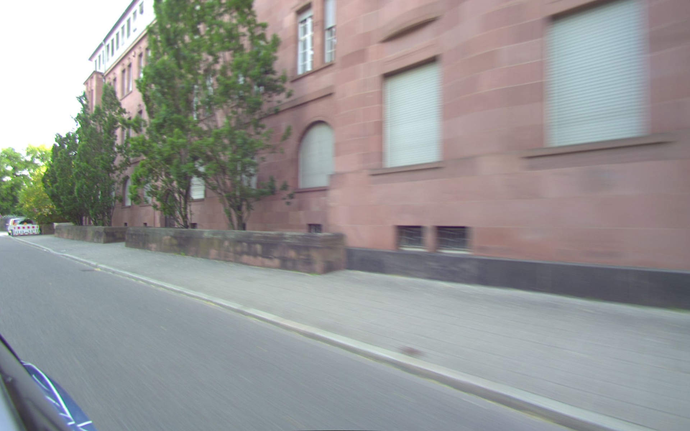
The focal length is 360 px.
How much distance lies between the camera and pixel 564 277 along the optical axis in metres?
5.80

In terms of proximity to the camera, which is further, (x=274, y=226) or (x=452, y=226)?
(x=274, y=226)

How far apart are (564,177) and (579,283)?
1672mm

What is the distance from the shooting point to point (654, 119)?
5.32 m

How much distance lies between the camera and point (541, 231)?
20.2ft

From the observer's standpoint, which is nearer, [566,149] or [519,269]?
[566,149]

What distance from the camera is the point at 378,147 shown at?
8.80m

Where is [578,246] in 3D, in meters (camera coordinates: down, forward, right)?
(0.50, 5.75, 3.82)

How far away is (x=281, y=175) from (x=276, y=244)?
5.38 m

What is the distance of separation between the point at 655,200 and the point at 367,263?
5373 mm

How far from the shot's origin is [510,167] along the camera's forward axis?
256 inches

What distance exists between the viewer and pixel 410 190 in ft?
26.0

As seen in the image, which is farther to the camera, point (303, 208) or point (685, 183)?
point (303, 208)

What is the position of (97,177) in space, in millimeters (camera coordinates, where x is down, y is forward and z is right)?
(-2509, 25120, -16954)

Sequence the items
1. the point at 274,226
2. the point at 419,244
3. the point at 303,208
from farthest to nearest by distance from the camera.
the point at 274,226 → the point at 303,208 → the point at 419,244

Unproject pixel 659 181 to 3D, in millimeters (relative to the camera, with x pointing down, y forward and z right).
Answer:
(-448, 5091, 4540)

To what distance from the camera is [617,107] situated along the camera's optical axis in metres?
5.76

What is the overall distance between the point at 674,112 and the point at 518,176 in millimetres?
2174

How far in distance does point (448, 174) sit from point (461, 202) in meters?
0.62

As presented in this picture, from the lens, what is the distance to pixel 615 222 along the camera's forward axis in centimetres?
544

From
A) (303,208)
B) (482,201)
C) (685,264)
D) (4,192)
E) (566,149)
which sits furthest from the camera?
(4,192)

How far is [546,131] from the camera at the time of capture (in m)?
6.30

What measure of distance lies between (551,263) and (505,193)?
140 centimetres
